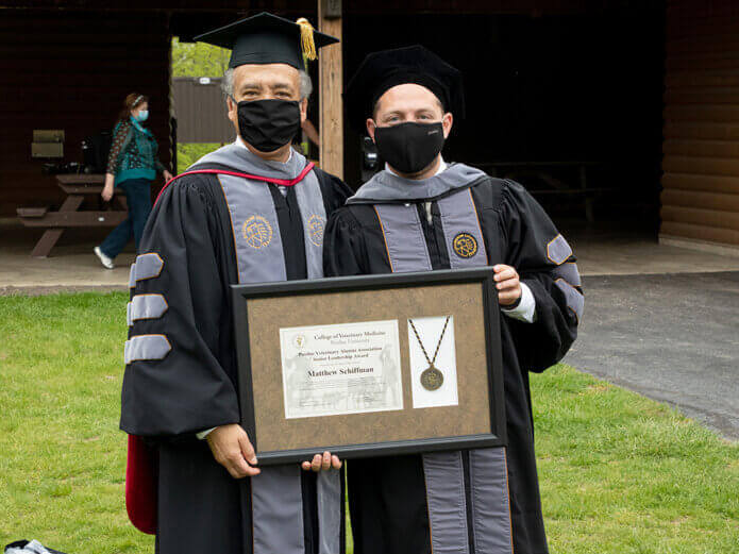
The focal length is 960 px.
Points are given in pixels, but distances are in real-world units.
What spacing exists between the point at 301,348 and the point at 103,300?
250 inches

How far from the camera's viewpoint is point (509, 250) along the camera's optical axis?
257 cm

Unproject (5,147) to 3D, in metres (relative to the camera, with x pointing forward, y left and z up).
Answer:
(14.22, 5.36, 1.91)

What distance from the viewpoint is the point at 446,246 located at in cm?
247

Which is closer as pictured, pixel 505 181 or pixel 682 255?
pixel 505 181

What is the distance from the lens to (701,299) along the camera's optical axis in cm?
857

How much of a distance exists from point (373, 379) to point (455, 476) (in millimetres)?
368

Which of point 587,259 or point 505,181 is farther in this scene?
point 587,259

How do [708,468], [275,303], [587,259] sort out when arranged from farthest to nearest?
1. [587,259]
2. [708,468]
3. [275,303]

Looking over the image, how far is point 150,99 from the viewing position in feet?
46.6

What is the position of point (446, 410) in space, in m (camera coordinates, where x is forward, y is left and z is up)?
(2.30, -0.18, -0.32)

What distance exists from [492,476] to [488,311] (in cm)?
46

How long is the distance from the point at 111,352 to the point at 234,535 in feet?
14.7

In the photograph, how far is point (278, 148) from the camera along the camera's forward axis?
101 inches

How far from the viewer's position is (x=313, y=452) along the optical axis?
7.41ft

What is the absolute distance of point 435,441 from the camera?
229cm

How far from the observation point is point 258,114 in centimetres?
251

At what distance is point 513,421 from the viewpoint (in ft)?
8.13

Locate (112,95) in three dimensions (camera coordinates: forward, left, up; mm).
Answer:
(14187, 3781, 2672)

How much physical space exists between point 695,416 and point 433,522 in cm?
333

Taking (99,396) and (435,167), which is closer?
(435,167)

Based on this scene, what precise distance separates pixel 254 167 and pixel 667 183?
1048 centimetres

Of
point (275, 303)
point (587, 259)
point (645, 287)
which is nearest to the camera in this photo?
point (275, 303)
